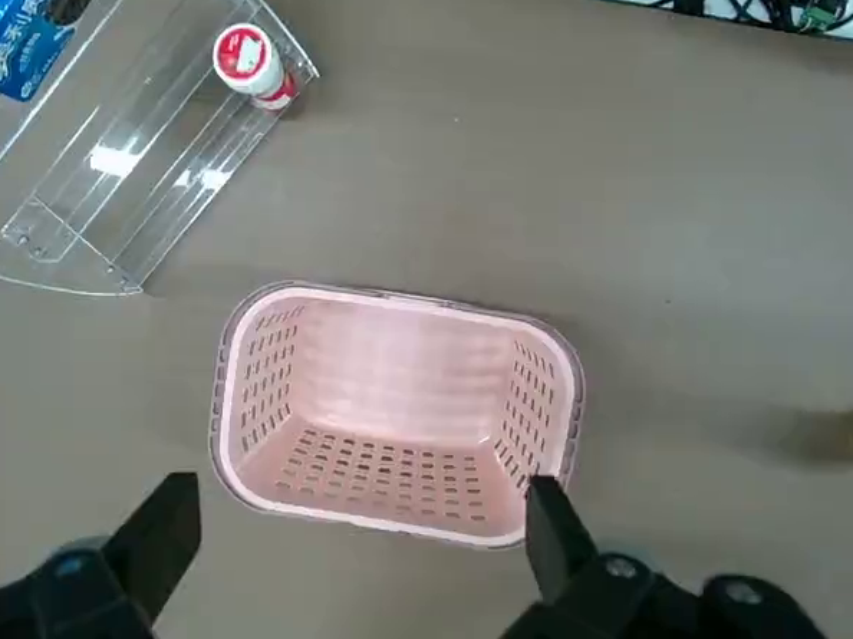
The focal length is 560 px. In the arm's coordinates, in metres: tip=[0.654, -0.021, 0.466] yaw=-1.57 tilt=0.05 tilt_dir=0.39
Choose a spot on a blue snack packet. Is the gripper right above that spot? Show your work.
Blue snack packet: pixel (7, 15)
Spot straight below the gripper: (403, 314)
Gap right in the picture: about -0.248 m
Gap up in the picture: about 0.219 m
Picture right, in the arm's axes = (cos(yaw), sin(yaw)) = (cos(-1.57), sin(-1.57)) = (0.001, -1.000)
Picture up, in the arm's axes = (-sin(yaw), cos(yaw)) = (1.000, 0.001)
Move = gap right * picture right + gap up * picture up = -0.248 * (0.001, -1.000) + 0.219 * (1.000, 0.001) = (0.219, 0.248) m
New position = tip + move = (0.654, -0.021) + (0.219, 0.248) = (0.873, 0.227) m
Length of the move = sqrt(0.219^2 + 0.248^2) = 0.331 m
Lined up (within 0.02 m)? 0.331 >= 0.02, so no
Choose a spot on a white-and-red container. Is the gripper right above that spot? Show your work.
White-and-red container: pixel (254, 69)
Spot straight below the gripper: (403, 314)
Gap right in the picture: about -0.126 m
Gap up in the picture: about 0.227 m
Picture right, in the arm's axes = (cos(yaw), sin(yaw)) = (cos(-1.57), sin(-1.57)) = (0.001, -1.000)
Picture up, in the arm's axes = (-sin(yaw), cos(yaw)) = (1.000, 0.001)
Move = gap right * picture right + gap up * picture up = -0.126 * (0.001, -1.000) + 0.227 * (1.000, 0.001) = (0.227, 0.126) m
New position = tip + move = (0.654, -0.021) + (0.227, 0.126) = (0.881, 0.105) m
Length of the move = sqrt(0.227^2 + 0.126^2) = 0.260 m
Lined up (within 0.02 m)? 0.260 >= 0.02, so no
